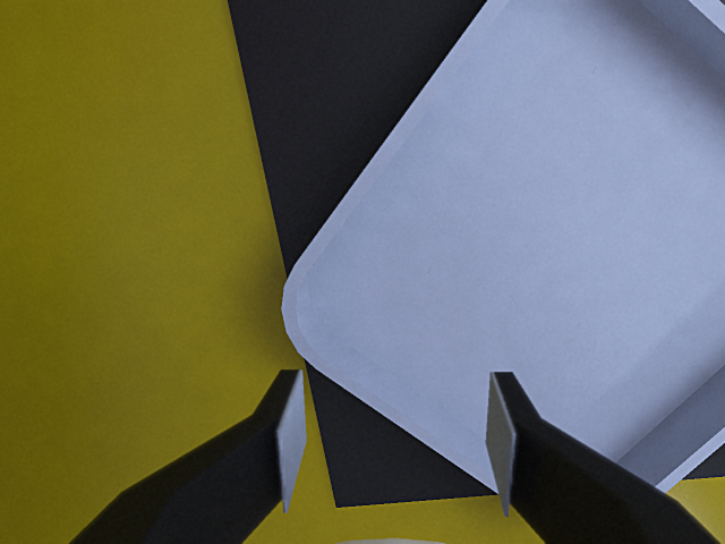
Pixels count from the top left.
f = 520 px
Find the distance between the tray @ (593, 236) and the camera. Answer in metres. 0.248
What is the depth value of the spot at (468, 346) (metres)? 0.271
Assess if the spot at (576, 265) is at a larger distance from the camera than the spot at (424, 487). no
Checking: how far is the spot at (576, 265) from the tray @ (593, 236) (metres)? 0.016
